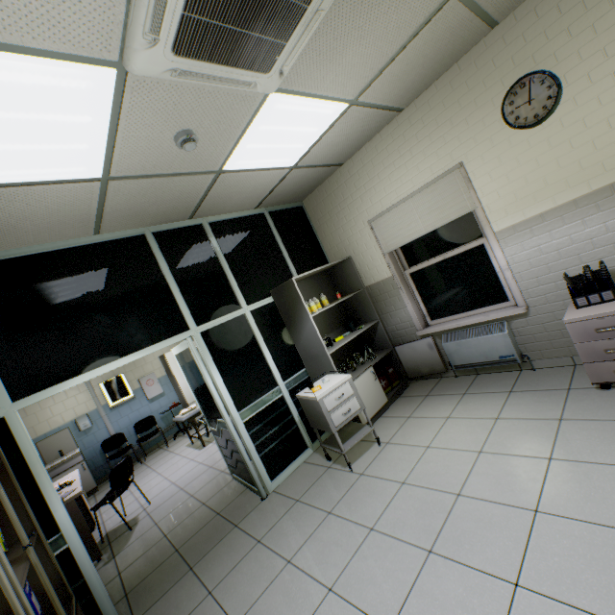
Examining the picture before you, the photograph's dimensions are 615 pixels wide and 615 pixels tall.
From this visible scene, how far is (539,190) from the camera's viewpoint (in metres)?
2.94

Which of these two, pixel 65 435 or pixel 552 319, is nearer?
pixel 552 319

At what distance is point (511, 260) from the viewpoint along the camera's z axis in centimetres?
329

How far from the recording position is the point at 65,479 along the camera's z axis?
4805mm

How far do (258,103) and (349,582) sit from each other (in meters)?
3.41

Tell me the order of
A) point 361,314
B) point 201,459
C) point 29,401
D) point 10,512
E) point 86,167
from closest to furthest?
point 10,512 → point 86,167 → point 29,401 → point 361,314 → point 201,459

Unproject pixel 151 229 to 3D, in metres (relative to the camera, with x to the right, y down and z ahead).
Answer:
(-1.76, -0.88, 3.46)

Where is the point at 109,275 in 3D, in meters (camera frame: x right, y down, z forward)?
(-2.01, -0.33, 3.12)

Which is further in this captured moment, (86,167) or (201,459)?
(201,459)

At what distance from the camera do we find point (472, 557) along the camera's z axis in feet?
5.99

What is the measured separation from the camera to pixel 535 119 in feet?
9.02

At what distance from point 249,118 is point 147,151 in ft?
2.66

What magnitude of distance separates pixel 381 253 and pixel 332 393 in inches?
85.2

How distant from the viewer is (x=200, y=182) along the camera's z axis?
9.87 feet

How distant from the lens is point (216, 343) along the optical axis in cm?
360

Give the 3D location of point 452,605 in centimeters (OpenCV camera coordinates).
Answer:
(77, 159, 164)

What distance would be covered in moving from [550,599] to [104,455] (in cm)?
854

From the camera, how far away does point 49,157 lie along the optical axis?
1917mm

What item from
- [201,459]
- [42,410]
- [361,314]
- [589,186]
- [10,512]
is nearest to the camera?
[10,512]

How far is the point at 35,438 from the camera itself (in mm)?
6621

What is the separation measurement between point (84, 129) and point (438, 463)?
3602 mm

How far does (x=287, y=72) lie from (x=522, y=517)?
3255mm

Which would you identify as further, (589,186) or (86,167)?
(589,186)
